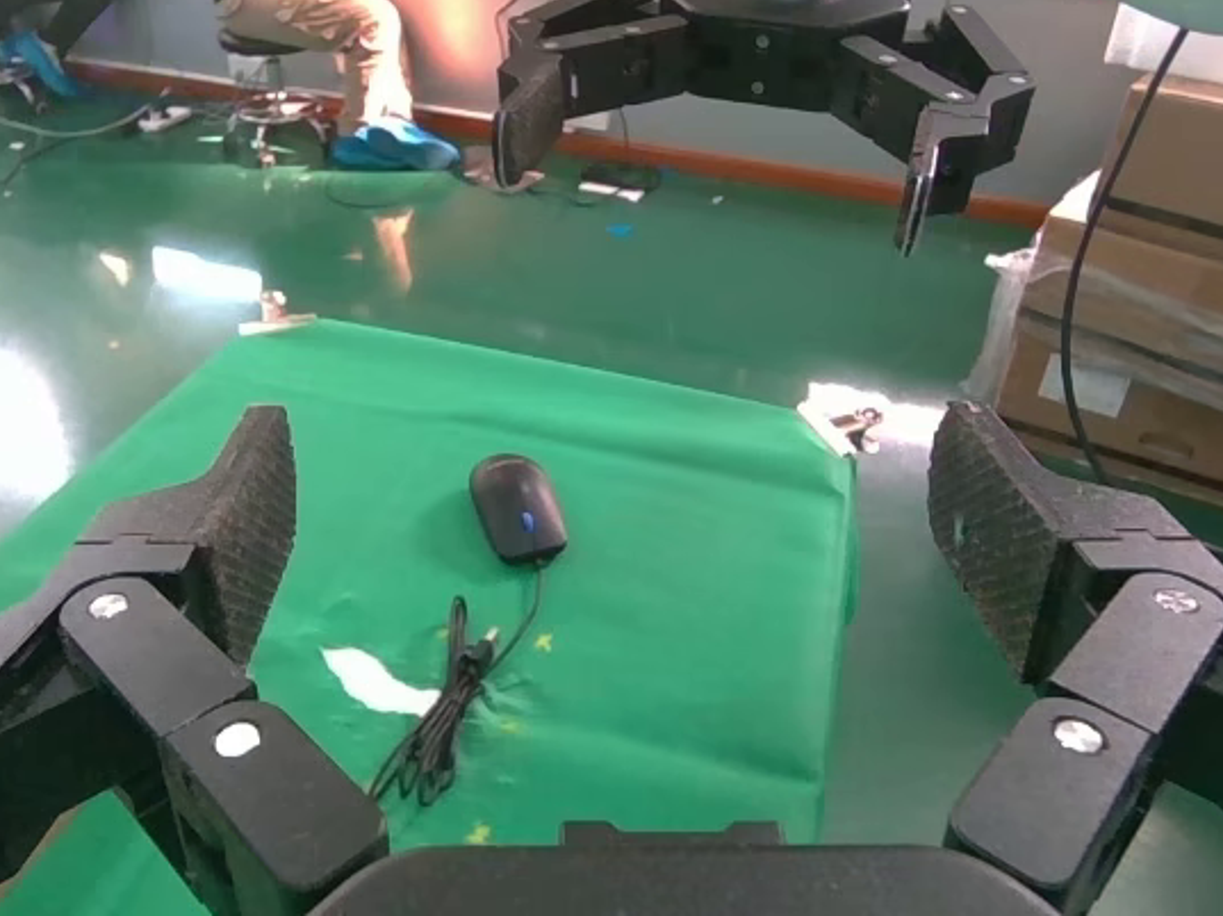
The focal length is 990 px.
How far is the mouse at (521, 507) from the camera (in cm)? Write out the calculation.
Actual size ≈ 5.6 cm
Edge pixels: (479, 522), (557, 496)
Size in pixels = sqrt((557 - 479)^2 + (522 - 496)^2) = 82 px
Depth = focal length * actual size / size in pixels = 990 * 5.6 / 82 = 67.6 cm
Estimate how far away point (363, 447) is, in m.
0.77
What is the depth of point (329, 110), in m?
3.23
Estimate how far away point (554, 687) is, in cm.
58.2
